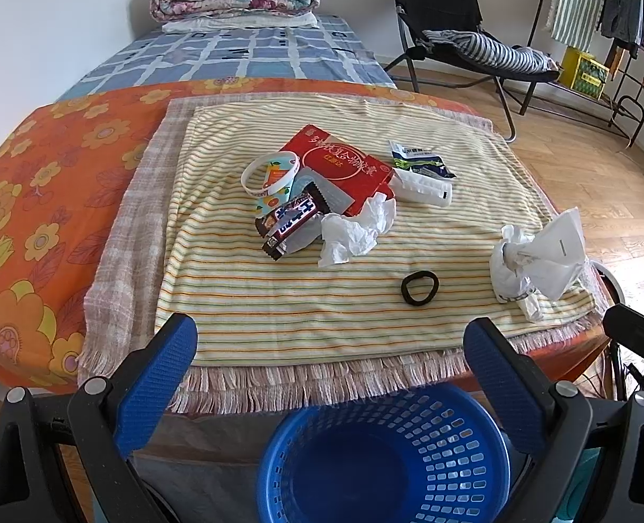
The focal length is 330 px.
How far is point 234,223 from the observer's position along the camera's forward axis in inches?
13.49

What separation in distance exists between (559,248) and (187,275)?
37.7cm

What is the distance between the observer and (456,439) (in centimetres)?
33.2

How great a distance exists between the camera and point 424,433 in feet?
1.289

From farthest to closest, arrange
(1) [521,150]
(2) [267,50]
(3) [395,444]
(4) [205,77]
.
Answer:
1. (1) [521,150]
2. (2) [267,50]
3. (4) [205,77]
4. (3) [395,444]

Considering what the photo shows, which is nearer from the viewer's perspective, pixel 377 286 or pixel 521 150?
pixel 377 286

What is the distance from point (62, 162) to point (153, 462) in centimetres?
53.4

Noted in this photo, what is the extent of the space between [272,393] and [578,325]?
37.0 centimetres

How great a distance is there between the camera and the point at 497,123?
1.356m

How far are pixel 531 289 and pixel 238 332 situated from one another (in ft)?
0.976

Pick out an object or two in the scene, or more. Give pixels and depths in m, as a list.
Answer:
- white plastic bag (542, 260): 0.287 m
- empty blue basket (389, 474): 0.440 m
- crumpled tissue (352, 234): 0.308 m
- green-and-white packet (418, 157): 0.435 m
- red box (342, 168): 0.366 m
- candy wrapper (292, 223): 0.317 m

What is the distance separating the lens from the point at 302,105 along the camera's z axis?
522 mm

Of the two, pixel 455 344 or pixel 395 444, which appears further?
pixel 395 444

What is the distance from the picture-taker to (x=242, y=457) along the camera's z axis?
452mm

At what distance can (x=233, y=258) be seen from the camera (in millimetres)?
314

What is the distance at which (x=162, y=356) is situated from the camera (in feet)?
0.291

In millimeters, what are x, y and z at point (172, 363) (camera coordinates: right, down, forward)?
(-48, 34, 95)

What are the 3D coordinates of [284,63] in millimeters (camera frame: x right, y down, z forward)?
(-106, -543, 776)
